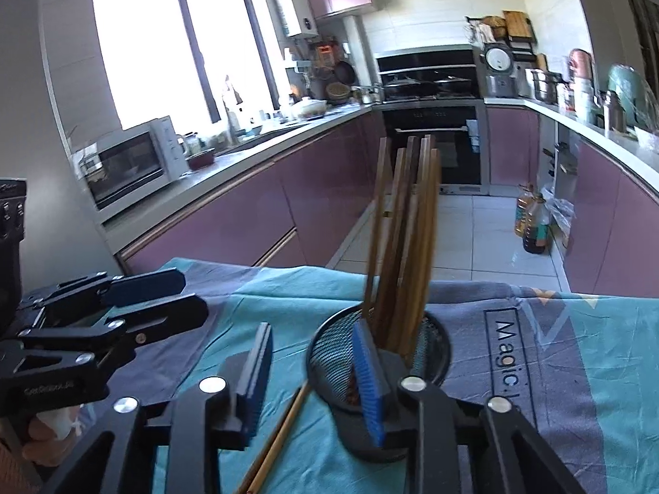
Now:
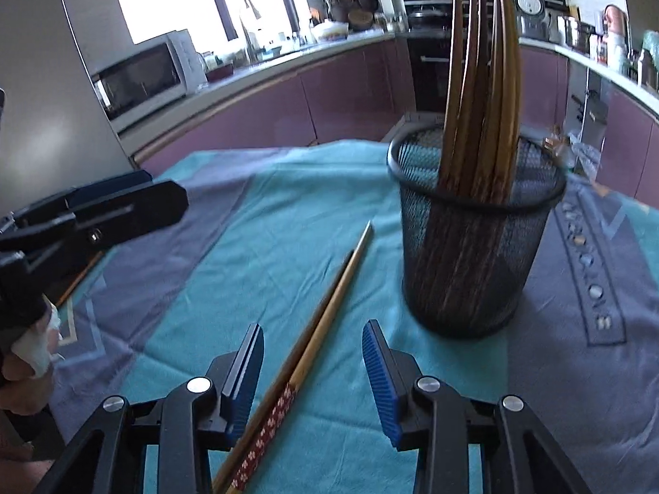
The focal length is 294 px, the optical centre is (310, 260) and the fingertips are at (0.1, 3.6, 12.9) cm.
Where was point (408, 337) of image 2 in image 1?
[337, 460]
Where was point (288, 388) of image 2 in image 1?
[248, 493]
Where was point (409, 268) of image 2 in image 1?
[340, 405]
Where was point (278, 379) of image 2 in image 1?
[241, 486]
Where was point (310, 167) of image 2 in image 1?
[272, 298]
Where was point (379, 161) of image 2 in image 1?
[331, 292]
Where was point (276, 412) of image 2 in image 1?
out of view
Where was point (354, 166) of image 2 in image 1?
[309, 300]
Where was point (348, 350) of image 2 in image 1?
[293, 467]
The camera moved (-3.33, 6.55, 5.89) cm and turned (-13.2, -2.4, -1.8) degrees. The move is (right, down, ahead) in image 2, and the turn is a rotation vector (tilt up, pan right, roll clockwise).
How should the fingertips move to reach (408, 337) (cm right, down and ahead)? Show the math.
In image 1: (337, 460)
Lens distortion: large, but it has little effect on this depth
With the camera's turn undone = (337, 460) rotated by (13.2, 2.4, 1.8) degrees = (341, 374)
Parallax in x = 341 − 408 = -67 px
Pixels from centre = 341 − 310 = 31 px
Depth = (focal length × move right − pixels from centre × move ahead) ÷ parallax = (294 × (-3.33) − 31 × 5.89) ÷ (-67) = (-979.02 − 182.59) ÷ (-67) = -1161.61 ÷ (-67) = 17.3 cm
Right of the camera ≈ 6.1 cm
Down from the camera ≈ 4.8 cm
Offset = (right, down, depth) − fingertips = (6.1, 4.8, 17.3) − (0.1, 3.6, 12.9) = (6.0, 1.2, 4.4) cm
Would the fingertips close on that exact spot? no
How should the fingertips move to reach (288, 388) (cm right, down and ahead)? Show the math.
In image 1: (248, 493)
Lens distortion: too large to triangulate
Estimated depth ≈ 15.4 cm
Right of the camera ≈ -1.2 cm
Down from the camera ≈ 7.2 cm
Offset = (right, down, depth) − fingertips = (-1.2, 7.2, 15.4) − (0.1, 3.6, 12.9) = (-1.3, 3.6, 2.5) cm
Would the fingertips close on that exact spot? no
